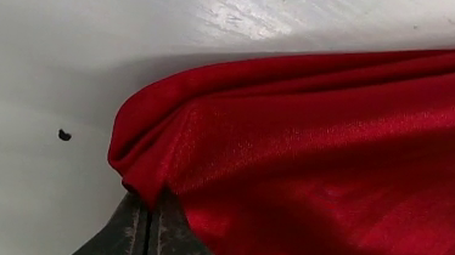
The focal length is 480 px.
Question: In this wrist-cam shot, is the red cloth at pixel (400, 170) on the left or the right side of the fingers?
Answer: Right

